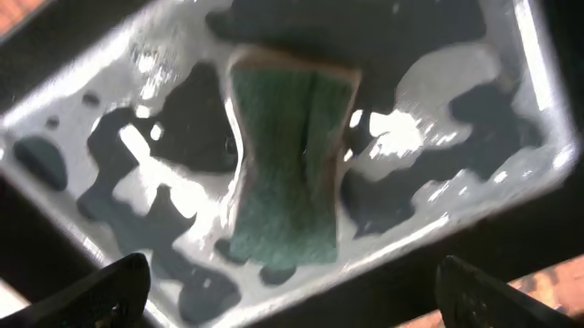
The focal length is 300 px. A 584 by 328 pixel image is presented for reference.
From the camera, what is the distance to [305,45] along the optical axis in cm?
13.1

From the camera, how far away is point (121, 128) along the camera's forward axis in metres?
0.14

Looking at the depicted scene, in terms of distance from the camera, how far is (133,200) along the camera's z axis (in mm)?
161

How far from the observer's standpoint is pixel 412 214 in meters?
0.16

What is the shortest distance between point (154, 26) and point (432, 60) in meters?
0.12

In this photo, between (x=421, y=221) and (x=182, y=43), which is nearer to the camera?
(x=182, y=43)

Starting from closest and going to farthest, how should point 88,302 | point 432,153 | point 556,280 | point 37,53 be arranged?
1. point 88,302
2. point 37,53
3. point 432,153
4. point 556,280

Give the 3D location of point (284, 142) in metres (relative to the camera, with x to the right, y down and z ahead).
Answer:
(-0.004, -0.009, 0.121)

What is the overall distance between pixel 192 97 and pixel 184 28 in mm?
30

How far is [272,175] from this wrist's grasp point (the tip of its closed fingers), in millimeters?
43

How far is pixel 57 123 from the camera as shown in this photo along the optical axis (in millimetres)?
145

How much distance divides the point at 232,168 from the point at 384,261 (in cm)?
10.1

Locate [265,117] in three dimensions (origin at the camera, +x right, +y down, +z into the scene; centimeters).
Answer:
(-1.1, -1.9, 11.8)

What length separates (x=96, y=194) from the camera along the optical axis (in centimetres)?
16.0

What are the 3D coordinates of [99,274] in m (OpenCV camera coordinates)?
(-0.050, 0.028, 0.076)

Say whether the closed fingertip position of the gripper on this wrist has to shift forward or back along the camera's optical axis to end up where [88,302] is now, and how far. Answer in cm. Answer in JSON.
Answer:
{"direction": "back", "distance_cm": 2.8}

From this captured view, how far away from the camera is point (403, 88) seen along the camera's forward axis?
0.448 feet

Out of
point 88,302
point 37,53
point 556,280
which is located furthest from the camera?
point 556,280

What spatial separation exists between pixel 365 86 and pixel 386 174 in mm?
46

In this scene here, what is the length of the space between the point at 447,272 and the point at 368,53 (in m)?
0.09

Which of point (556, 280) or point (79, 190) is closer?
point (79, 190)

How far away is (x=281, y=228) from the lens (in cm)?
13.2

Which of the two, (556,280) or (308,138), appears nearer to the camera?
(308,138)

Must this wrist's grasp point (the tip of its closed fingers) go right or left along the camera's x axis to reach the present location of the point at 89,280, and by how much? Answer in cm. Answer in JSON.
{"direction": "left", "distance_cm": 4.9}

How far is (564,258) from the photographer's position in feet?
0.41

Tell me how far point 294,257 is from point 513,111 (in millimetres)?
124

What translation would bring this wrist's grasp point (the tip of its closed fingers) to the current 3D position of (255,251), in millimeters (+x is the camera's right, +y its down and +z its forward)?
(-17, 7, 44)
